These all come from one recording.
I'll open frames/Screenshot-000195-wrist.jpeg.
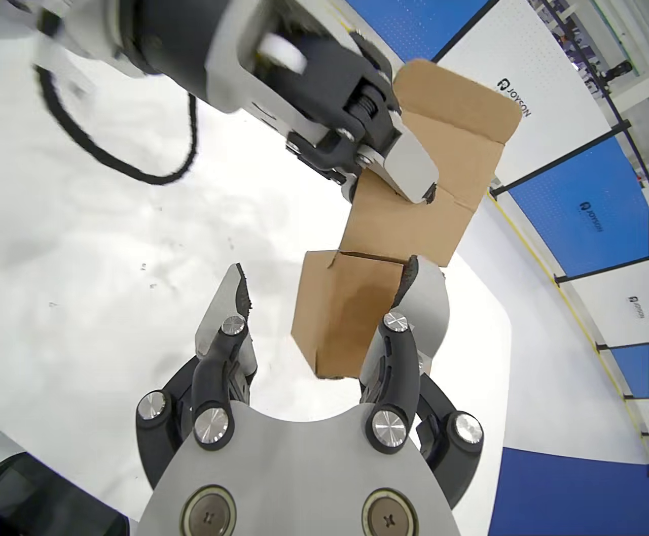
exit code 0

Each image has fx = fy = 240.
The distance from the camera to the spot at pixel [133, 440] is 0.20 meters.
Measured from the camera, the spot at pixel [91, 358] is 0.20 meters away.
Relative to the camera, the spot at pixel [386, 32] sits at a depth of 2.03 meters.
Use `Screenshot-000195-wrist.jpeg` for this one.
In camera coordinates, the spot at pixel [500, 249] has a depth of 2.13 meters.
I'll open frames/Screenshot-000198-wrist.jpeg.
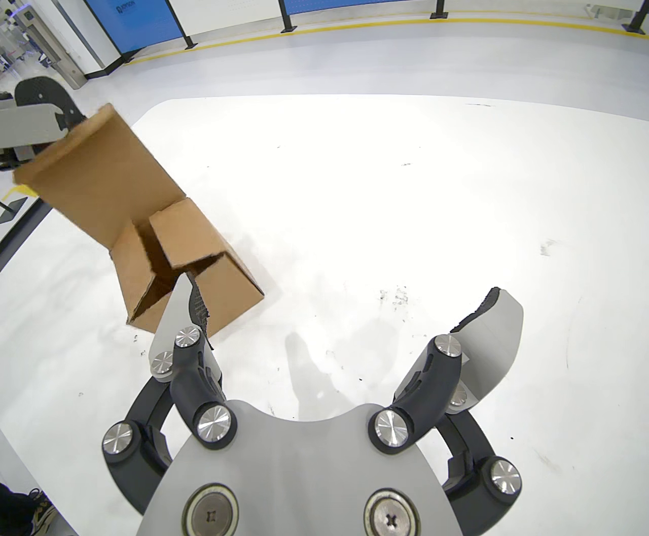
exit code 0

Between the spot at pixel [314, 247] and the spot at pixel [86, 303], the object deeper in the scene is the spot at pixel [86, 303].
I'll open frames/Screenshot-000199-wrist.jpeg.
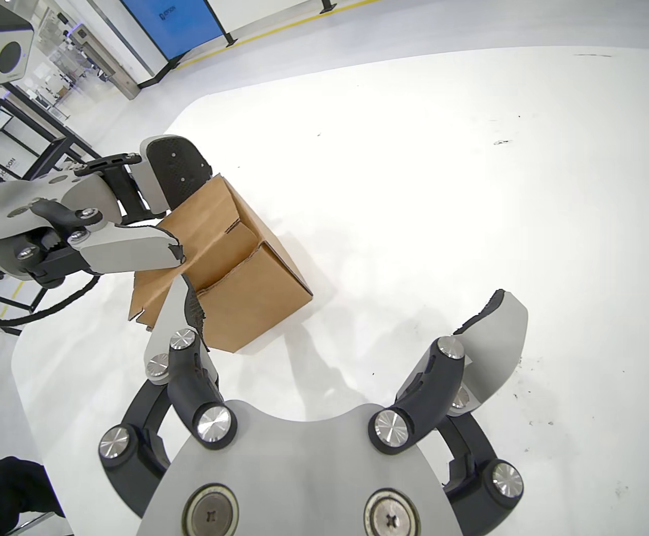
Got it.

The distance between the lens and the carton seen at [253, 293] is 0.16 meters.
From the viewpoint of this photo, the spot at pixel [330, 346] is 0.17 meters away.
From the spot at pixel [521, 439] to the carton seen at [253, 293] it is 0.17 meters.
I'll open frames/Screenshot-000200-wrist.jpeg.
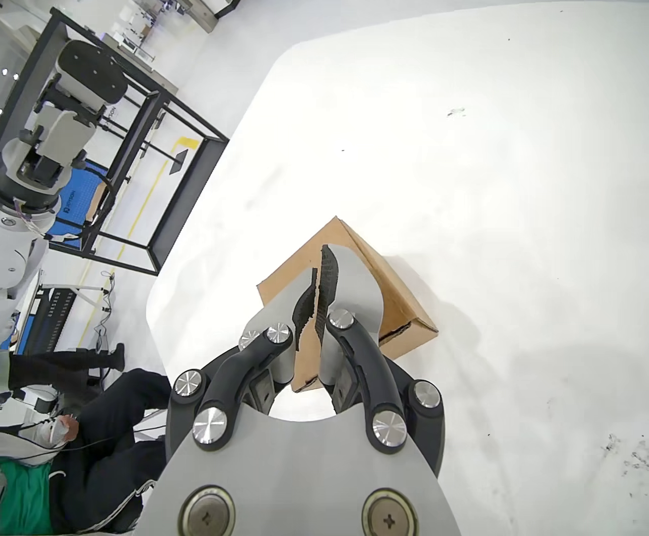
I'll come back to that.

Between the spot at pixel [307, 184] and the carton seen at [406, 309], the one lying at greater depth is the spot at pixel [307, 184].
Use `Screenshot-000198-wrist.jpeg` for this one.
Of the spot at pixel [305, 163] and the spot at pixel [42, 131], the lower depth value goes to the spot at pixel [42, 131].
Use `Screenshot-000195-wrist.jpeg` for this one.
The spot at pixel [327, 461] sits 0.05 meters from the camera.
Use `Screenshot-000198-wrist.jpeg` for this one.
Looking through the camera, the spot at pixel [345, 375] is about 0.19 meters away.
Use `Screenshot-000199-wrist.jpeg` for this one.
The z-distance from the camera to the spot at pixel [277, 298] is 0.17 meters.
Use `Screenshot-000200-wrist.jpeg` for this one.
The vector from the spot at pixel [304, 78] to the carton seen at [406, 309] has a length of 0.40 meters.
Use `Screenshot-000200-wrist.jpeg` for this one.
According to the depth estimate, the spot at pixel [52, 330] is 2.77 meters from the camera.
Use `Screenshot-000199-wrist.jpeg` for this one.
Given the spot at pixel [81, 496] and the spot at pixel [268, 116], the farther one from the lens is the spot at pixel [268, 116].
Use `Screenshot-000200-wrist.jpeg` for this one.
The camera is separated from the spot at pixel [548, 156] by 0.15 meters.
